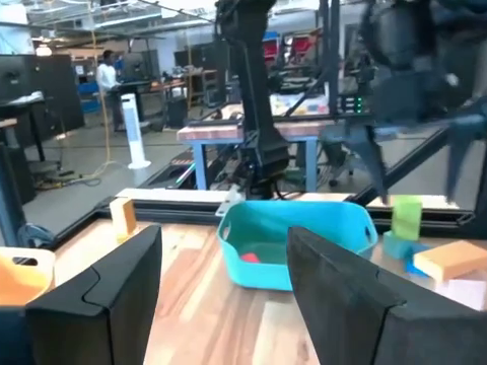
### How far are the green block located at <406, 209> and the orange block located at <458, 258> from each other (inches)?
6.7 inches.

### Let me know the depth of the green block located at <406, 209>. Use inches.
18.4 inches.

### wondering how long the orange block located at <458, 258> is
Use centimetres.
6.6 centimetres.

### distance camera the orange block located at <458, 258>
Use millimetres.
309 millimetres.

